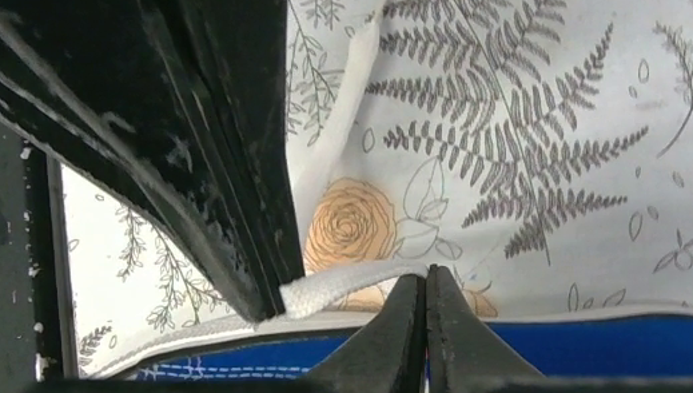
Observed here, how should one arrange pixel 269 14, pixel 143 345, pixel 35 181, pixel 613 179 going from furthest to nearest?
pixel 35 181
pixel 143 345
pixel 613 179
pixel 269 14

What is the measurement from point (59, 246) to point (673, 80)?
251 mm

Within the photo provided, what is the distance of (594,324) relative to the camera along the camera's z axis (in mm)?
170

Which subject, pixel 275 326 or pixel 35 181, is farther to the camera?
pixel 35 181

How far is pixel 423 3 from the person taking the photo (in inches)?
9.16

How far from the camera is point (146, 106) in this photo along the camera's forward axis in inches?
3.61

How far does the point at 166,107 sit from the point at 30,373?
0.20 m

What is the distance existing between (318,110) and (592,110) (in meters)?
0.11

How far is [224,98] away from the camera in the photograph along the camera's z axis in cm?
9.9

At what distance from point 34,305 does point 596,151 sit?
0.23 meters

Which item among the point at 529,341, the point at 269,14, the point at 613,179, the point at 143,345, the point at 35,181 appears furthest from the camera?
the point at 35,181

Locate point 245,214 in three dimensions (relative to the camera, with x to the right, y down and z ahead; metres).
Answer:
(-0.019, 0.003, 0.113)

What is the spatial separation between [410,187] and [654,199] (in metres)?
0.09

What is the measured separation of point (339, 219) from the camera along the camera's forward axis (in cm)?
22.5

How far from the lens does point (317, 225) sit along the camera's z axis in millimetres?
227

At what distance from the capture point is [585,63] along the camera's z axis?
0.21 metres

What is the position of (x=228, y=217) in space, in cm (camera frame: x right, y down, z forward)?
(-2.1, 0.4, 11.1)

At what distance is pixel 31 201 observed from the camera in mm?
257

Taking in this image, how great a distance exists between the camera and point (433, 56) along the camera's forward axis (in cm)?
22.8

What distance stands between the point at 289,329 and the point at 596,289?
113 mm

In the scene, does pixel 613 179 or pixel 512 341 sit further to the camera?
pixel 613 179

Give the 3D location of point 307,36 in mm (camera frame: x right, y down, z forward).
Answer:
(-15, -65, 242)

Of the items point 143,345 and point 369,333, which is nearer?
point 369,333
